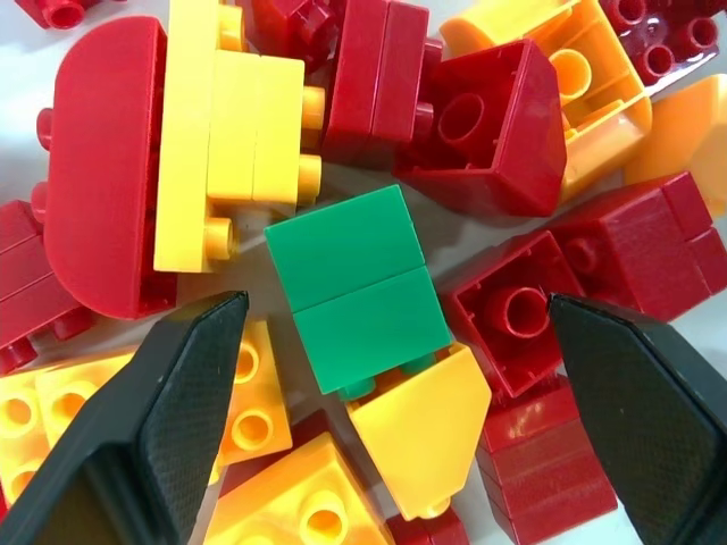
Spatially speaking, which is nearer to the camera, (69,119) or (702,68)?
(69,119)

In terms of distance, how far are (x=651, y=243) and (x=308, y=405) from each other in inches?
3.69

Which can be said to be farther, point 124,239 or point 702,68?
point 702,68

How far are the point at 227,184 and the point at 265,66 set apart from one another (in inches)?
1.01

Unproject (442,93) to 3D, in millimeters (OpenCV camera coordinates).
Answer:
(19, -44, 108)

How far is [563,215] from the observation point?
0.398 ft

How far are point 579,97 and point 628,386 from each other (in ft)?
0.25

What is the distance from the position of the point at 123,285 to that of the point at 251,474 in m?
0.06

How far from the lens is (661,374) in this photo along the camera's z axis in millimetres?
67

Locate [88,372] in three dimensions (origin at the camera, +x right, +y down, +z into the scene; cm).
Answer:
(-6.1, 2.2, 9.7)

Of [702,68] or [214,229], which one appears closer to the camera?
[214,229]

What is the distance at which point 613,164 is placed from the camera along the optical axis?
4.51 inches

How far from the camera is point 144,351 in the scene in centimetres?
6.8

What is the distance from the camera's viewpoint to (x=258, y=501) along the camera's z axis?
10.0 cm

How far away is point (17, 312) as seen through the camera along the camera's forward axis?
98mm

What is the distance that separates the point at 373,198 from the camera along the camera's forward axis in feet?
0.31

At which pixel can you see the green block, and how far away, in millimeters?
(357, 284), 96 millimeters

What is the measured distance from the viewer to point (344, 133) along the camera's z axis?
3.82 inches
